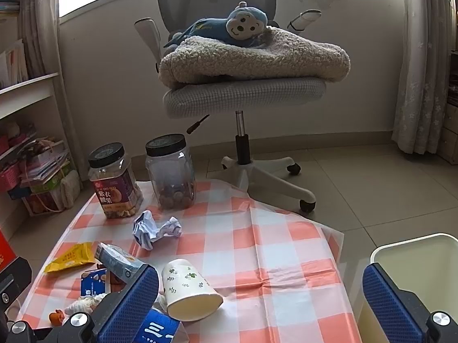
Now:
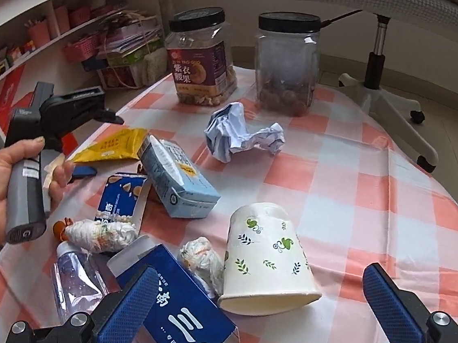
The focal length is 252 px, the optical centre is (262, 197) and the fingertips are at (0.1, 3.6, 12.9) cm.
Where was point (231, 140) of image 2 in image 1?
[149, 234]
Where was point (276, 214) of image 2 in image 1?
[183, 263]
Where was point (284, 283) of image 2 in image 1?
[196, 291]
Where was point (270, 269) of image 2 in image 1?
[186, 287]
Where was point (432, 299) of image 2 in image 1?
[300, 281]
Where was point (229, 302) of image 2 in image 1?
[172, 308]
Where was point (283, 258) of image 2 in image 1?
[192, 282]
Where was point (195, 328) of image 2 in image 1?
[160, 329]
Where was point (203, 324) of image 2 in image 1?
[163, 326]
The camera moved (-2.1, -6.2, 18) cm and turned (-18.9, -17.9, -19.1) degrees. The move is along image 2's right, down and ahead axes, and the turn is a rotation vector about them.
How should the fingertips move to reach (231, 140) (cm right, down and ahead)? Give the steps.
Match in image 1: (149, 234)
Lens distortion: too large to triangulate
Depth ≈ 27.9 cm
Right of the camera ≈ -3.5 cm
Down from the camera ≈ -6.5 cm
Offset = (right, down, depth) - fingertips = (-3.5, -6.5, 27.9) - (0.1, 3.6, 12.9) = (-3.6, -10.1, 15.0) cm
Between the fingers? no
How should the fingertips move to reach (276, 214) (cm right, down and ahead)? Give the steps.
Match in image 1: (183, 263)
Lens distortion: too large to triangulate
Depth ≈ 21.0 cm
Right of the camera = (x - centre x) · depth / focal length = (276 - 262) · 21.0 / 252 = 1.2 cm
Down from the camera = (y - centre y) · depth / focal length = (214 - 197) · 21.0 / 252 = 1.4 cm
Offset = (right, down, depth) - fingertips = (1.2, 1.4, 21.0) - (0.1, 3.6, 12.9) = (1.1, -2.2, 8.1) cm
Between the fingers? no
